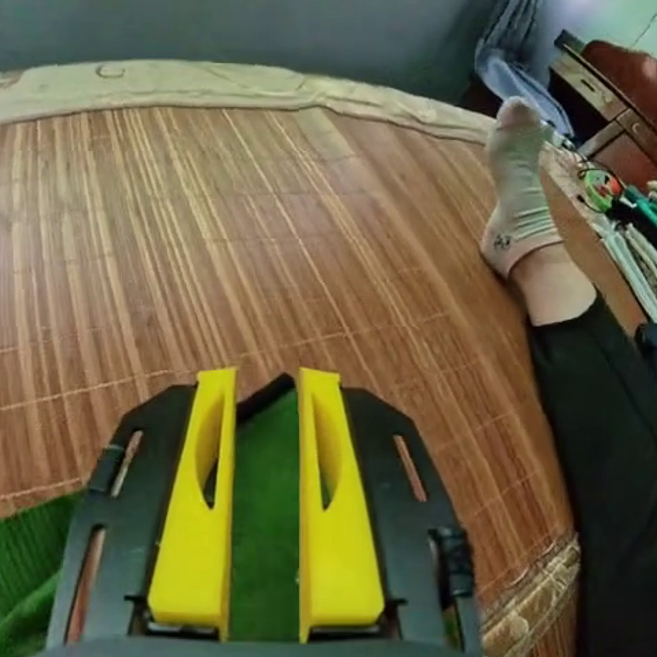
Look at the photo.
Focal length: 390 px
1. What is the depth value of the surface at (494, 425)? Report lengths in mm. Just the number.
386
2. depth from camera for the surface at (425, 77)
Report lengths in mm. Just the number.
1579
3. How far does the surface at (85, 298) sit from the surface at (494, 425)? Report lengths in mm. Just the number.
411
